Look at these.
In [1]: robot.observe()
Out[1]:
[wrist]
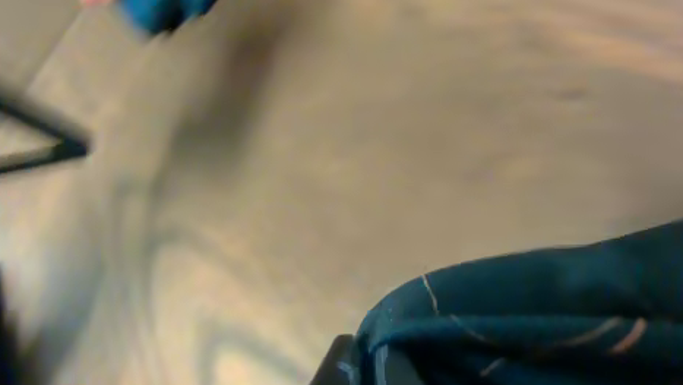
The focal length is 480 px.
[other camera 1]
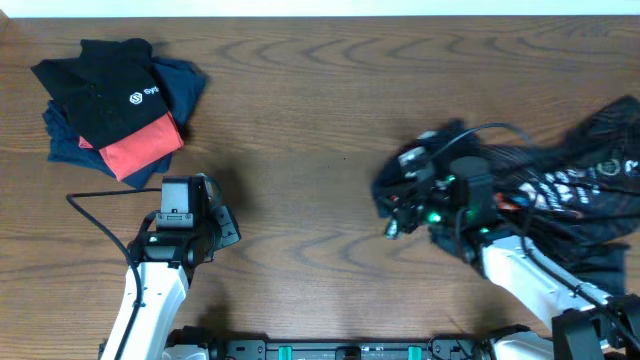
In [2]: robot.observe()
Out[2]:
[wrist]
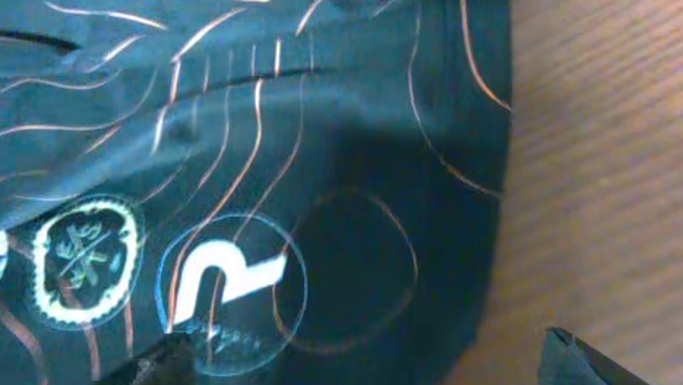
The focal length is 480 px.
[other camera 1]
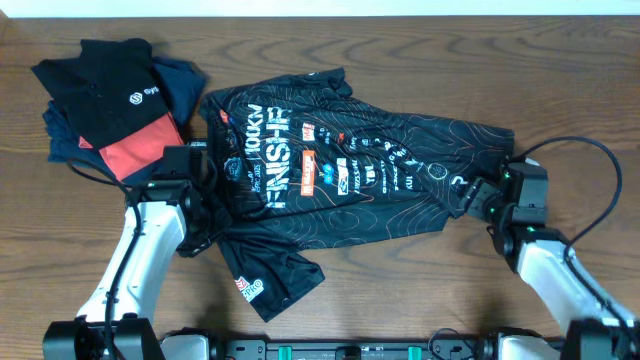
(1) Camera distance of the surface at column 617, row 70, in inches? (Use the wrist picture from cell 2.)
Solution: 4.9 in
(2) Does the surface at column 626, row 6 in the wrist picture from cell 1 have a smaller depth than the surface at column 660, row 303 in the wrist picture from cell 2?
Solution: nope
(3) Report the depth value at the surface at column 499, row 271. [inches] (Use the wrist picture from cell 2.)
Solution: 4.9 in
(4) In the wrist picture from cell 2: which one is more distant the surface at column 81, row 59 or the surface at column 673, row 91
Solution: the surface at column 81, row 59
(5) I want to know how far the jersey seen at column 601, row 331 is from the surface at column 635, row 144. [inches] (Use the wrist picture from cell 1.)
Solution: 2.9 in
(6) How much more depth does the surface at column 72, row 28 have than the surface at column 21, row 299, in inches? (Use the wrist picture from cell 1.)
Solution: 13.4 in
